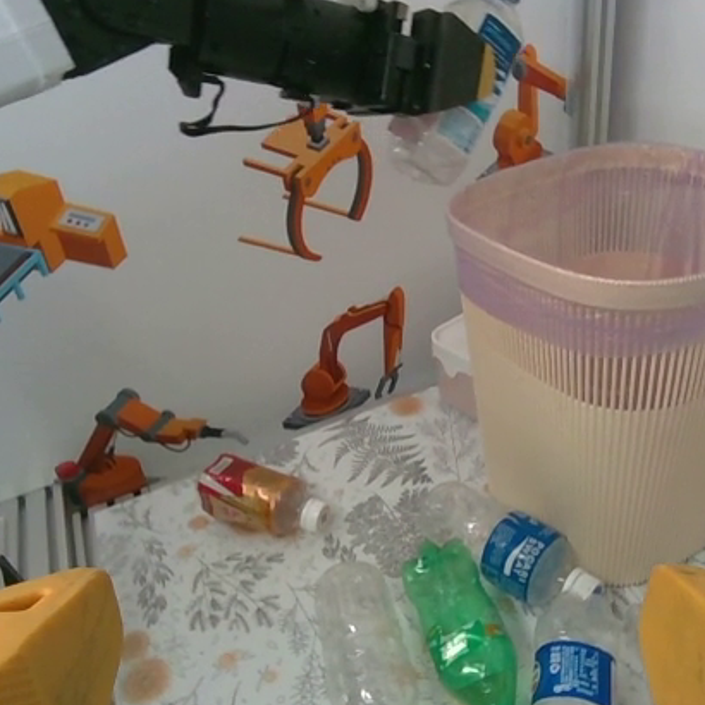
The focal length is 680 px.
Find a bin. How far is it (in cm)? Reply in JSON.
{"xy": [618, 226], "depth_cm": 64.7}
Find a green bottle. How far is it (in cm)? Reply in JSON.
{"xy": [472, 652], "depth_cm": 48.5}
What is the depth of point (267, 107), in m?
0.696
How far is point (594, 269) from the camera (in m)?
0.658
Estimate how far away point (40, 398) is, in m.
0.729
